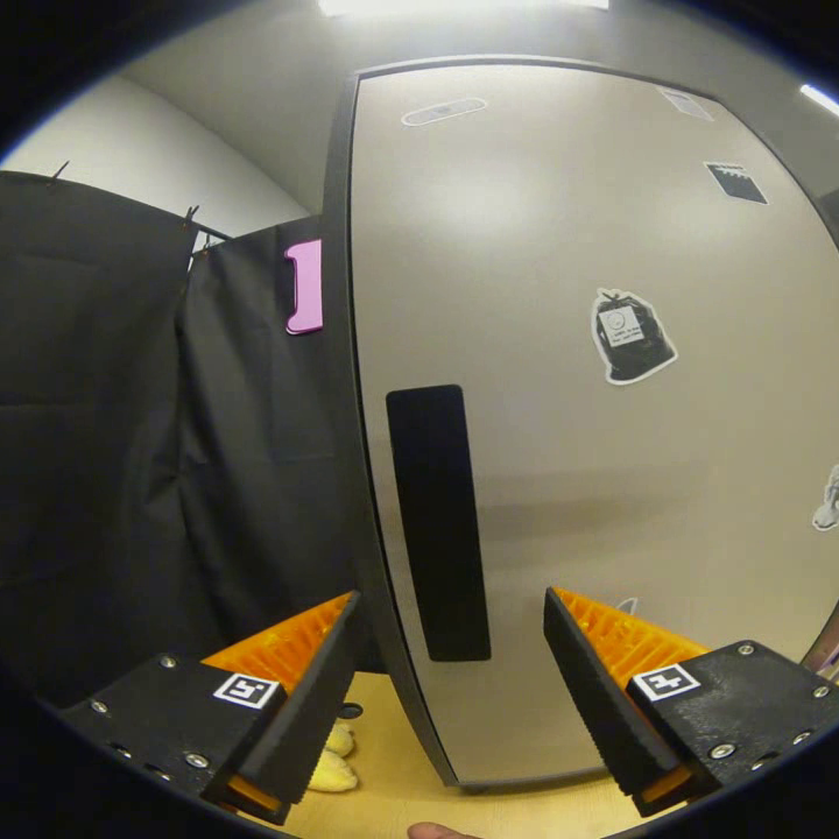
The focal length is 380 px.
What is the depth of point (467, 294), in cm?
17.7
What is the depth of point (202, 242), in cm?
109.9
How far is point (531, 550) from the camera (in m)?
0.18
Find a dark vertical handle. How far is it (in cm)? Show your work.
Pixel: (424, 409)
Edge pixels: (403, 530), (476, 521)
Apparent size = sqrt((476 - 403)^2 + (530 - 521)^2) = 74 px
Real size: about 3.6 cm
Distance from the camera = focal length * real size / apparent size = 380 * 3.6 / 74 = 18.5 cm
